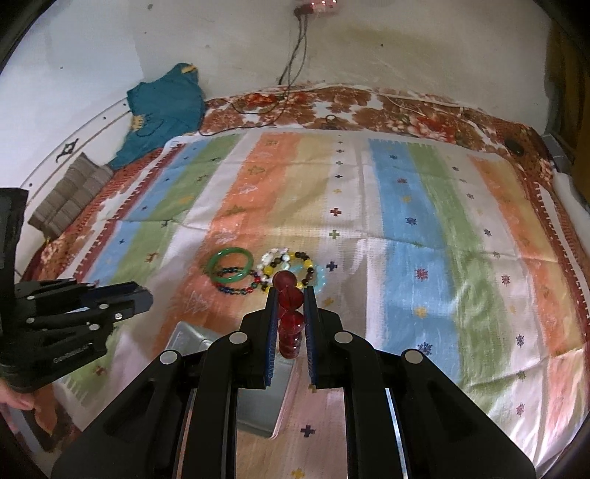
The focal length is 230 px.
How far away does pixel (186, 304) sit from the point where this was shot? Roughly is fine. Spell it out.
Thirty-one centimetres

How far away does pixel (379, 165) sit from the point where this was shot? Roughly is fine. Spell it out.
Forty-nine centimetres

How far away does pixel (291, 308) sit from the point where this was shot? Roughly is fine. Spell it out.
Twelve centimetres

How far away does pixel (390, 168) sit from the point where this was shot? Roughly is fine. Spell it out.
Forty-eight centimetres

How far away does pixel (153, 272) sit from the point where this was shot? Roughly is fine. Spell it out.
Thirty-five centimetres

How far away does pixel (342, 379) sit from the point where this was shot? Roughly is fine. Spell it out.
Six centimetres

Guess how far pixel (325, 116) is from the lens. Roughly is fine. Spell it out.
Sixty-nine centimetres

